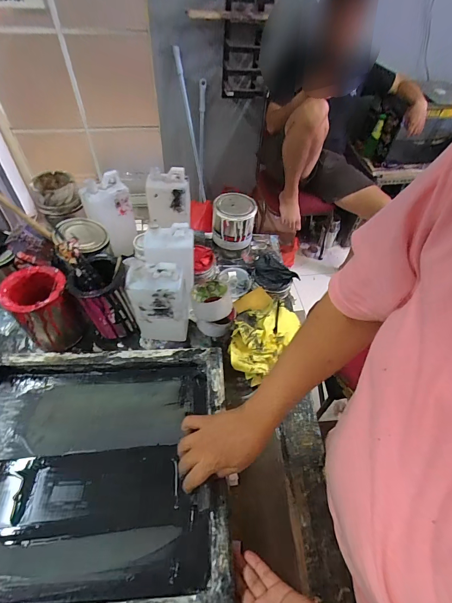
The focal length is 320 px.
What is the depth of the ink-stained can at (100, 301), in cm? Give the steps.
Edge pixels: (93, 256), (112, 340)
True size ≈ 17.5 cm
Size in pixels = √((112 − 93)² + (340 − 256)²) = 86 px
Depth = focal length × true size ÷ size in pixels = 320 × 17.5 ÷ 86 = 65.1 cm
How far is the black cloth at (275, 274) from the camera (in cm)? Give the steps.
Edge pixels: (254, 260), (287, 286)
True size ≈ 10.4 cm
Size in pixels = √((287 − 254)² + (286 − 260)²) = 42 px
Depth = focal length × true size ÷ size in pixels = 320 × 10.4 ÷ 42 = 79.2 cm
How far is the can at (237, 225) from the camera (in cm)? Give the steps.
Edge pixels: (234, 192), (234, 251)
True size ≈ 15.2 cm
Size in pixels = 251 − 192 = 59 px
Depth = focal length × true size ÷ size in pixels = 320 × 15.2 ÷ 59 = 82.4 cm
